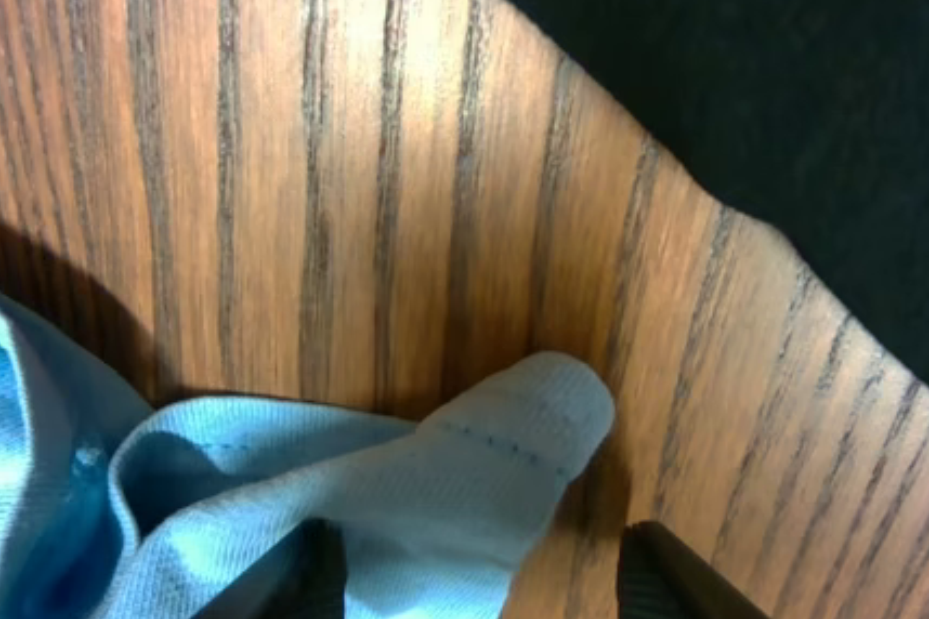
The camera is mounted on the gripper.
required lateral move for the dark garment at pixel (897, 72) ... right
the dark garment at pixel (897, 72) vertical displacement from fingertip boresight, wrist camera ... 0.063 m up
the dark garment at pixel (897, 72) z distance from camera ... 0.069 m
